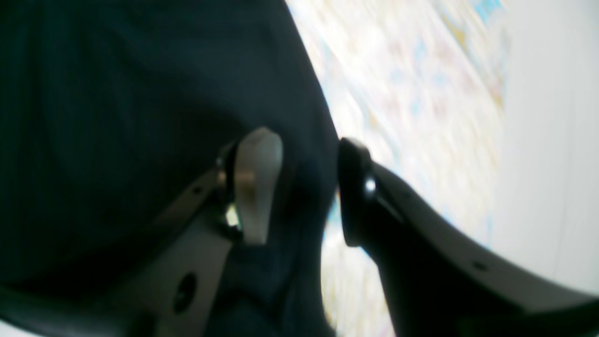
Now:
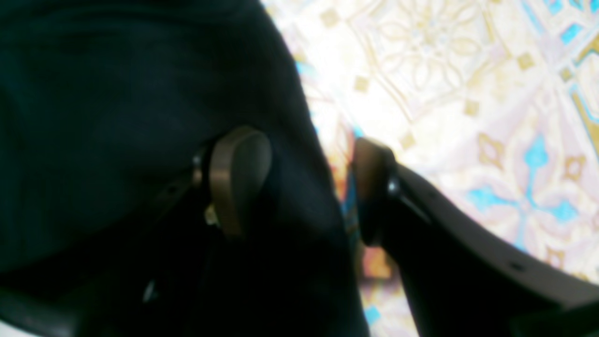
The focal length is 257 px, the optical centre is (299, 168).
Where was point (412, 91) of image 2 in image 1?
[367, 33]
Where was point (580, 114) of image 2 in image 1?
[457, 41]
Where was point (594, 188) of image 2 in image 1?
[468, 82]
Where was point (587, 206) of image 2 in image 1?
[465, 92]
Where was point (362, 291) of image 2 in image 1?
hidden
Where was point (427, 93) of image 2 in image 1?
[375, 34]
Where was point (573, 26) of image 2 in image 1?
out of view
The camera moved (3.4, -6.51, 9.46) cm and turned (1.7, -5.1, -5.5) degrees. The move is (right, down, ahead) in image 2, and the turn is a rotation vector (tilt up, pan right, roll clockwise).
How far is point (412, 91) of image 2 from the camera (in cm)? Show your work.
Match in image 1: (367, 33)
Lens distortion: small
Without the rotation = (367, 33) rotated by (-1.7, 5.1, 5.5) degrees = (404, 47)
Parallax in y = 47 - 91 = -44 px
Pixels from centre = 47 - 168 = -121 px
Depth = (focal length * move down - pixels from centre * move ahead) / parallax = (257 * (-6.51) - (-121) * 9.46) / (-44) = (-1673.07 - (-1144.66)) / (-44) = -528.41 / (-44) = 12.0 cm
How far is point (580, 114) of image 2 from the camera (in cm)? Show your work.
Match in image 1: (457, 41)
Lens distortion: too large to triangulate
Depth by eye ~ 12.2 cm
